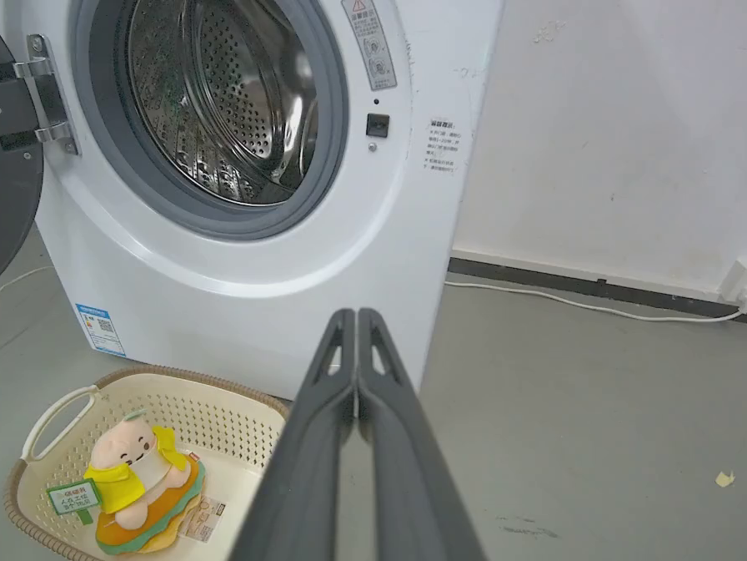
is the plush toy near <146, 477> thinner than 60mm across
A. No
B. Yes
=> A
